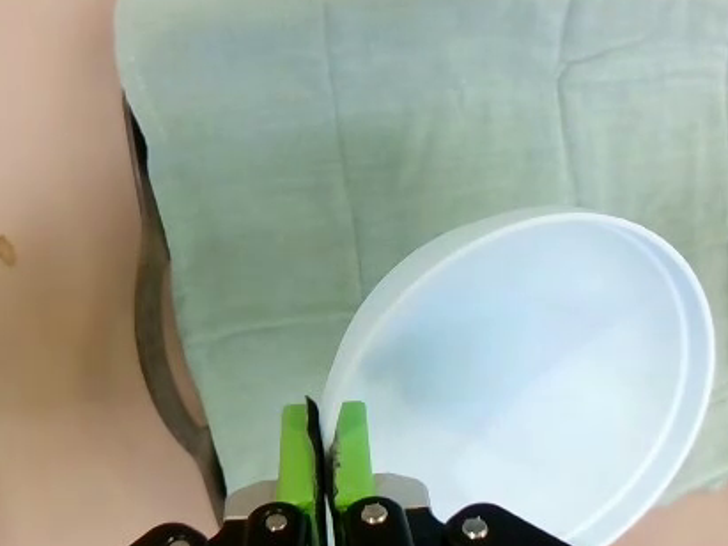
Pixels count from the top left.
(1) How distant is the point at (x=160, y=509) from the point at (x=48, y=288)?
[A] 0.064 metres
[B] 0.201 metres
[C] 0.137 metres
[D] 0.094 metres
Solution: C
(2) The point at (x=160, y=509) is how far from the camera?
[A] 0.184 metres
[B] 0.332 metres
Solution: B
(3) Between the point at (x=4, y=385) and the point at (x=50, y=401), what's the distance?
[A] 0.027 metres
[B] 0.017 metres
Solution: A
